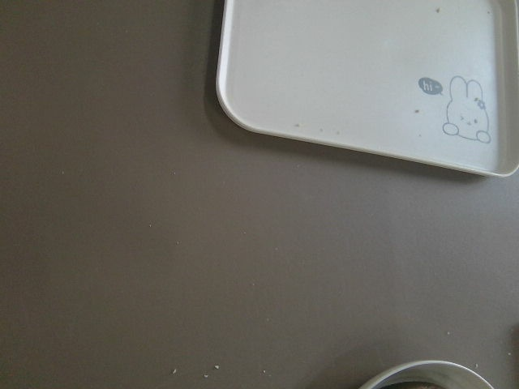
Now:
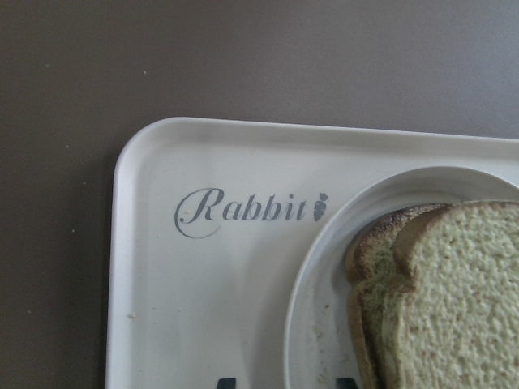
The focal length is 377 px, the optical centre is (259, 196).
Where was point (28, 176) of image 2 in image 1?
out of view
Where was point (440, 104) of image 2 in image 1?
out of view
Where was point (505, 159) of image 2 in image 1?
out of view
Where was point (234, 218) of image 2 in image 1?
out of view
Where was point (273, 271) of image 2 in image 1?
out of view
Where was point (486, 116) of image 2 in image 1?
out of view
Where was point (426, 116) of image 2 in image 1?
out of view
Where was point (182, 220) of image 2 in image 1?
out of view
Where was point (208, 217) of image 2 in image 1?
out of view
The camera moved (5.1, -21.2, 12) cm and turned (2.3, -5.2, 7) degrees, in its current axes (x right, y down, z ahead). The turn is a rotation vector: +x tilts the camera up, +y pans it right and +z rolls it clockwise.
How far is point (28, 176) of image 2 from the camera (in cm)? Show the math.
Match in image 1: out of view, so can't triangulate
Depth by eye ≈ 18.9 cm
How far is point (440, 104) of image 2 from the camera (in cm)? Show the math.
Match in image 1: out of view, so can't triangulate
Depth by eye ≈ 25.5 cm
